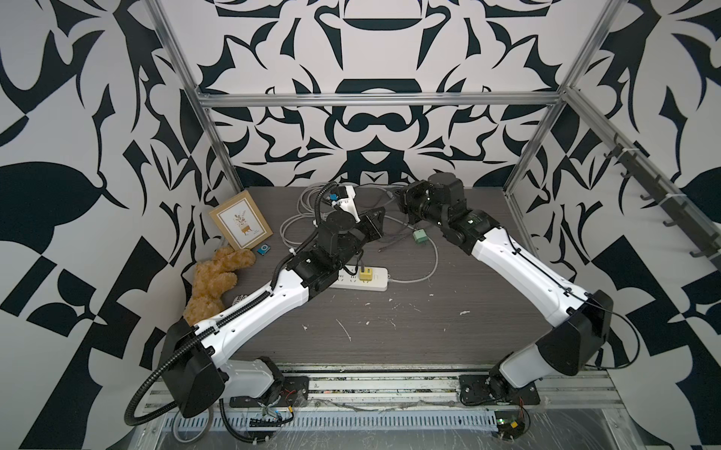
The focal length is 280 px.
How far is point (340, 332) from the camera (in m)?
0.857
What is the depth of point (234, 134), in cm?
105.9
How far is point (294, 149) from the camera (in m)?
1.115
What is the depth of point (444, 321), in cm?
87.8
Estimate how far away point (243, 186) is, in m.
1.257
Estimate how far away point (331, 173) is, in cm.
120.8
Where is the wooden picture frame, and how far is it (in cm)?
(239, 219), 98.5 cm
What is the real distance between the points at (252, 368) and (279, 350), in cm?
24.1
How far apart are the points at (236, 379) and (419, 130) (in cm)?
93.6
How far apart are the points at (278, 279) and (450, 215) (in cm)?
35.2
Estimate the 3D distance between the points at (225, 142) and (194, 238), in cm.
38.6
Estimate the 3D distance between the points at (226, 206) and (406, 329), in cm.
69.7
